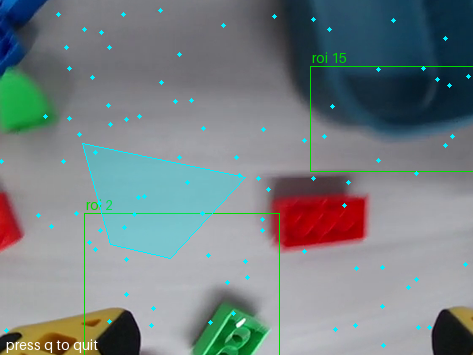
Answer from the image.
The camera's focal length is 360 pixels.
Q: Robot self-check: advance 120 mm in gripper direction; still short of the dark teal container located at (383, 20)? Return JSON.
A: {"answer": true}
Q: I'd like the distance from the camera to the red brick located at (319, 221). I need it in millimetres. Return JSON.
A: {"answer_mm": 233}
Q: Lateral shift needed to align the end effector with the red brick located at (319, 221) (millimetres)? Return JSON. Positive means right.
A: {"right_mm": 29}
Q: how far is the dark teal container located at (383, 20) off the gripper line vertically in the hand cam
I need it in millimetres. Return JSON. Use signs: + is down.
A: {"down_mm": -71}
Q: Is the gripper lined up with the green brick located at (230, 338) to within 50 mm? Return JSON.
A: {"answer": false}
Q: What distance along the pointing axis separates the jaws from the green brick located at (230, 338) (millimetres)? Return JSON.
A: {"answer_mm": 77}
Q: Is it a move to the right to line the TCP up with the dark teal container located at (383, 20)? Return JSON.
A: {"answer": true}
